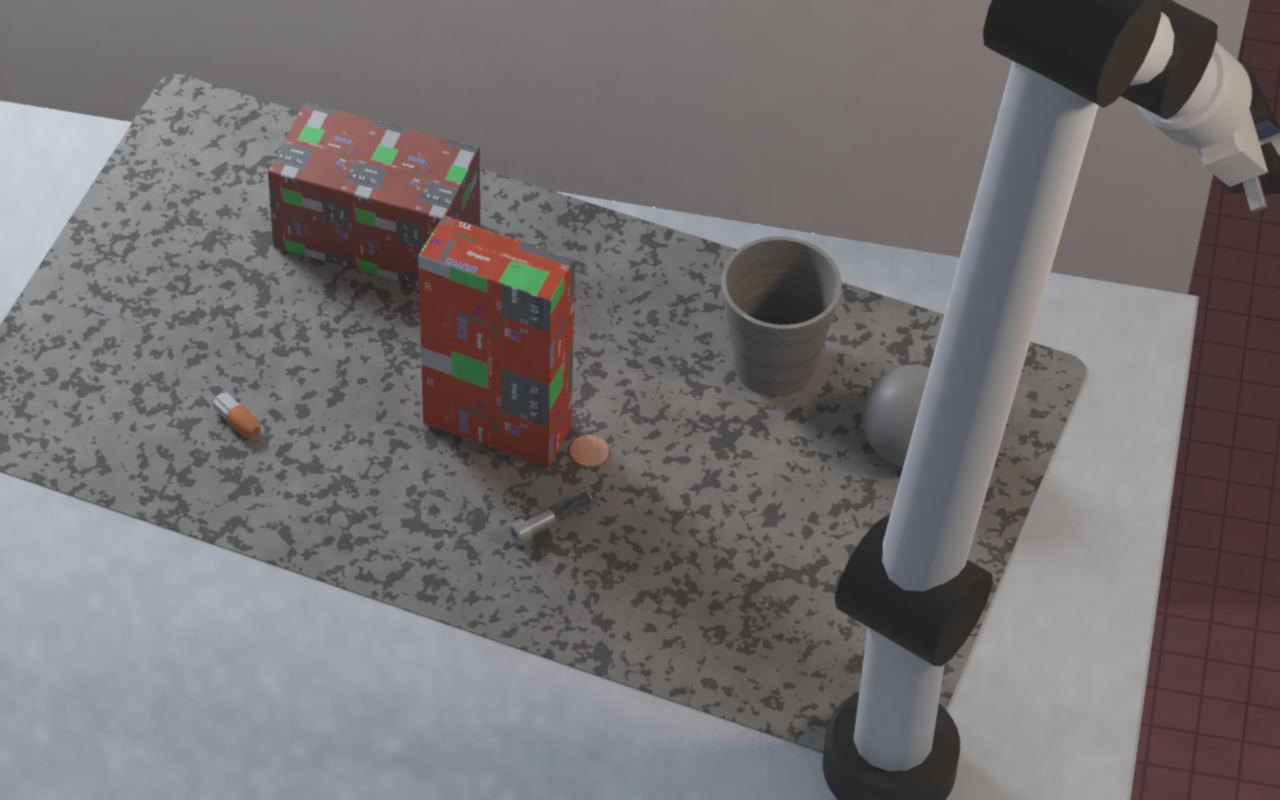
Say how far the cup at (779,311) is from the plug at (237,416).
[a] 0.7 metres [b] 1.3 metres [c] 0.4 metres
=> [c] 0.4 metres
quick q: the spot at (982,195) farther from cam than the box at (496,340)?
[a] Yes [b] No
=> [b] No
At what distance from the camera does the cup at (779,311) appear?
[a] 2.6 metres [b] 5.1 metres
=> [a] 2.6 metres
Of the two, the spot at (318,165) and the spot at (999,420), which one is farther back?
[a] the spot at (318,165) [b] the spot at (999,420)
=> [a] the spot at (318,165)
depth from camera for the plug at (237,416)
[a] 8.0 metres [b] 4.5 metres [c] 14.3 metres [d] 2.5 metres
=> [d] 2.5 metres
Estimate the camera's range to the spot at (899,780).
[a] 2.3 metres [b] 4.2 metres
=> [a] 2.3 metres
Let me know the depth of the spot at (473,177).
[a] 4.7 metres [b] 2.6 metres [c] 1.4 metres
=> [b] 2.6 metres
